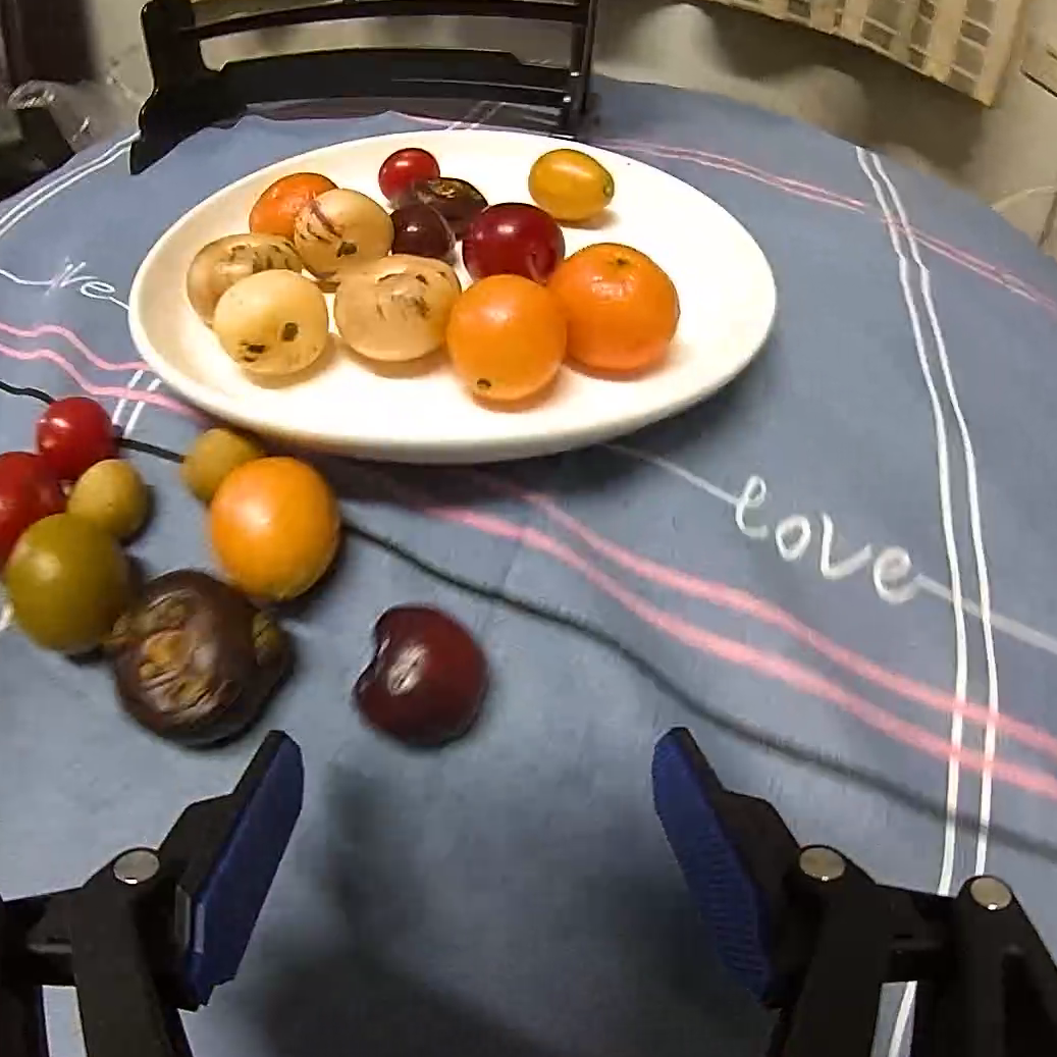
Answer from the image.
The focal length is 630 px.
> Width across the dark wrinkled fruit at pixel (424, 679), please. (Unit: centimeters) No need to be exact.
Best guess: 3cm.
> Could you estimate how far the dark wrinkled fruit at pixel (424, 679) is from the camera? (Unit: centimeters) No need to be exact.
14cm, roughly.
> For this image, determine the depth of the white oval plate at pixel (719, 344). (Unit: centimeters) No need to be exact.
Depth: 19cm.
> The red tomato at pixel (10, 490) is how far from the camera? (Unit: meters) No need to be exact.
About 0.15m.
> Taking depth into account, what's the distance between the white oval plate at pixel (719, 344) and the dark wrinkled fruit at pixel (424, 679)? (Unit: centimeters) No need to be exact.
That's roughly 15cm.
